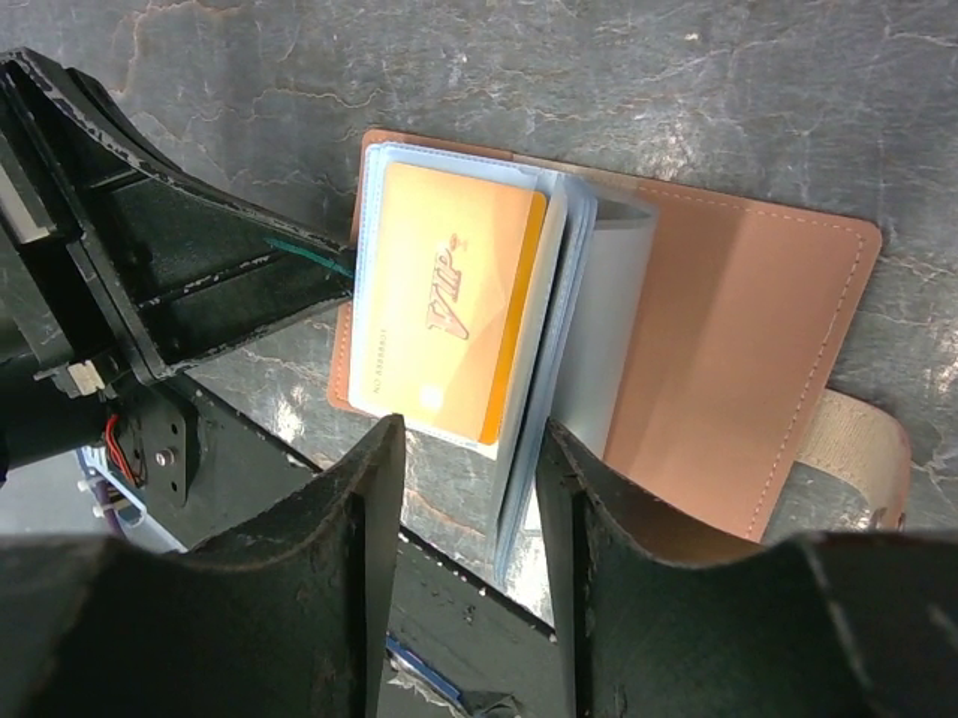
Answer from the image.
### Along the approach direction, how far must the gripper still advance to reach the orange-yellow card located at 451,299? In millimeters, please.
55 millimeters.

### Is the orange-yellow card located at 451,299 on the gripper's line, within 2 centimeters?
Yes.

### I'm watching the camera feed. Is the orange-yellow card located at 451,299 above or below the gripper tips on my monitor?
Above.

